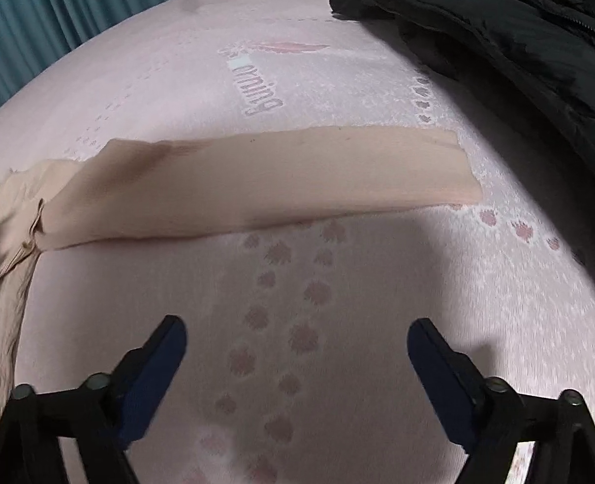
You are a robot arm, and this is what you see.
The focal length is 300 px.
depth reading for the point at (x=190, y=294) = 16.9 centimetres
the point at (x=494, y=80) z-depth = 17.4 centimetres
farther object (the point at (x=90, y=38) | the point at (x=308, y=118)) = The point at (x=90, y=38)
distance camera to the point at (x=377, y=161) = 20.4 centimetres
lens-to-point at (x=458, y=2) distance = 16.4 centimetres
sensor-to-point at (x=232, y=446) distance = 11.9 centimetres
